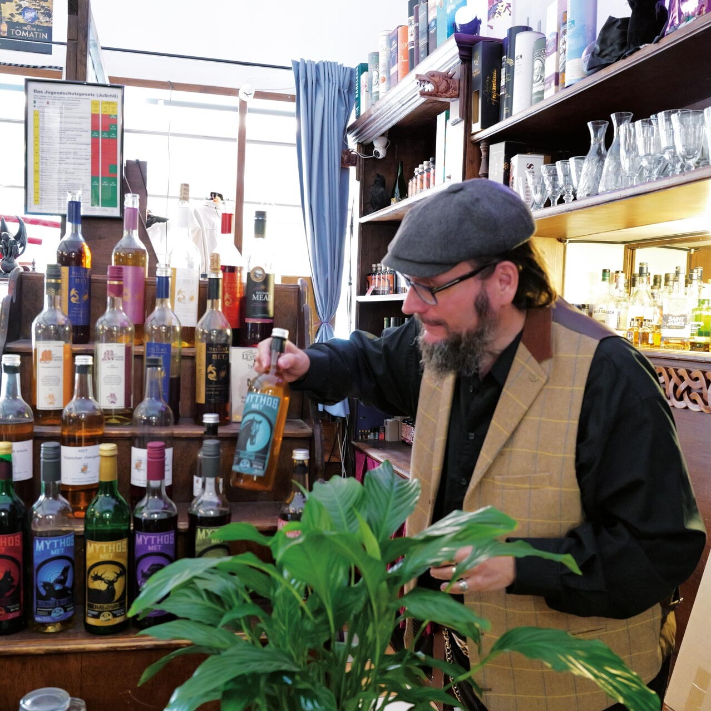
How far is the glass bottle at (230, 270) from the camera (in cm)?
162.5
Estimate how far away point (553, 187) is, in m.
2.107
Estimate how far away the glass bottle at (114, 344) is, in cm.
153.9
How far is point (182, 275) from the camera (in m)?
1.650
